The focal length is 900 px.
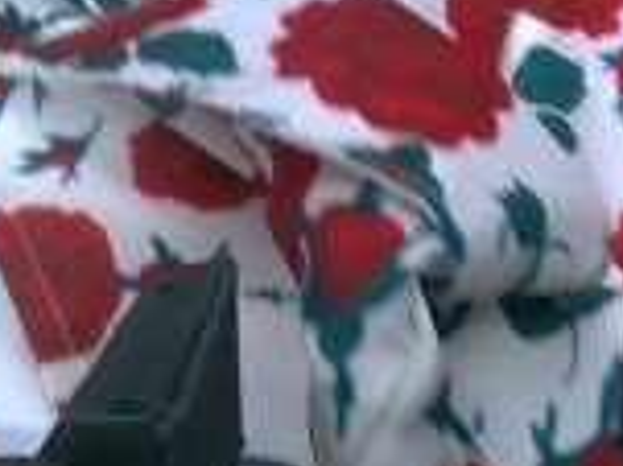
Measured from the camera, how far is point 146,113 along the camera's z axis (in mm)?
189

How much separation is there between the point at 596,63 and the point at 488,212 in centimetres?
7.4

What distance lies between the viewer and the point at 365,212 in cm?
14.3

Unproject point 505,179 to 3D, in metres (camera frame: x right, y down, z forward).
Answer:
(0.032, -0.009, 0.149)

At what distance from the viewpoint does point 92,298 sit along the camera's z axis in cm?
17.0

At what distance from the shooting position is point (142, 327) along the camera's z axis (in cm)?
8.9

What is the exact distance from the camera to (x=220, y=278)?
104 mm

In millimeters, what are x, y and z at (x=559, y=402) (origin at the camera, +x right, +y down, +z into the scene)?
(43, 30, 153)

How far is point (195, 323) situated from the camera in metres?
0.090

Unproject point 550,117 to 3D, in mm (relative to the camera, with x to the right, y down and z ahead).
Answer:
(51, -24, 189)

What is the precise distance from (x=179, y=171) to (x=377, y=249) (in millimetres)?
64

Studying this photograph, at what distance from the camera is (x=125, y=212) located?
0.595 feet

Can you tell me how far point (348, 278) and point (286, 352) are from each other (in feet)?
0.121

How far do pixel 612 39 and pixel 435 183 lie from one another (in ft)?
0.277

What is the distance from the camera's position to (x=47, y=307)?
0.169 meters

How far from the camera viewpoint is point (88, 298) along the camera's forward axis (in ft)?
0.559
